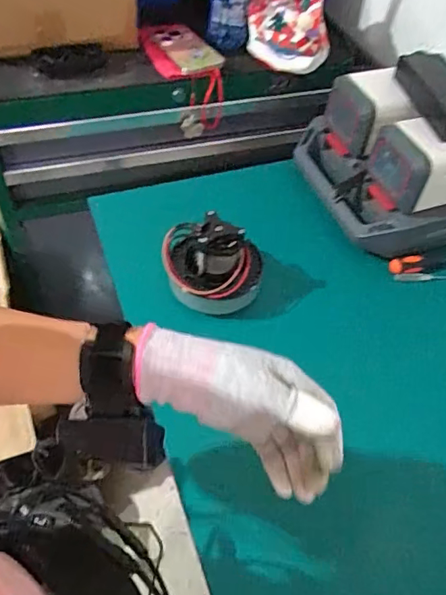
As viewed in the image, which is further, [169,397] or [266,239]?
[266,239]

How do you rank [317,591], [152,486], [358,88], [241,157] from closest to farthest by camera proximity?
1. [317,591]
2. [358,88]
3. [241,157]
4. [152,486]

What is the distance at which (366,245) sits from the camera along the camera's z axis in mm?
751

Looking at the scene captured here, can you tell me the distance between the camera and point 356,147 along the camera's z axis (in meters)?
0.79

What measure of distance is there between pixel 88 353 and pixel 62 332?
2.3cm

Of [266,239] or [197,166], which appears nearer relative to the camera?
[266,239]

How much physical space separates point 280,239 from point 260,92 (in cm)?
29.3

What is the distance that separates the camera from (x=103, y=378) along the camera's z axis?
347 millimetres

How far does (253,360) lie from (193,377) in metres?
0.04

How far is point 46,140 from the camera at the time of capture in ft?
2.60

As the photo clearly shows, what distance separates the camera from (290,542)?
0.52 m

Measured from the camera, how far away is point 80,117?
0.77 metres

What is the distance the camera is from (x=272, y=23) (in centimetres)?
80.2

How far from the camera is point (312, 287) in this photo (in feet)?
2.45

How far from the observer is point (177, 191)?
0.80 metres

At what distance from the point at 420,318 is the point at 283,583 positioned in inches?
15.97

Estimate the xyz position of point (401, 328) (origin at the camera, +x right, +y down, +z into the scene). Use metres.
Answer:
(0.258, 0.045, 0.728)

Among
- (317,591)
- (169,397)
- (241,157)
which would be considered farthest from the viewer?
(241,157)

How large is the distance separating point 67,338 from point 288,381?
151mm

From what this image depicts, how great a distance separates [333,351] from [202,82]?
484 millimetres

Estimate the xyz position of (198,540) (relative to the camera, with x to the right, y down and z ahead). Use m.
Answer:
(-0.026, 0.252, 0.532)

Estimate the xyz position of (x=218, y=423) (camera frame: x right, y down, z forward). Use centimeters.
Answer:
(-0.3, 9.0, 36.4)
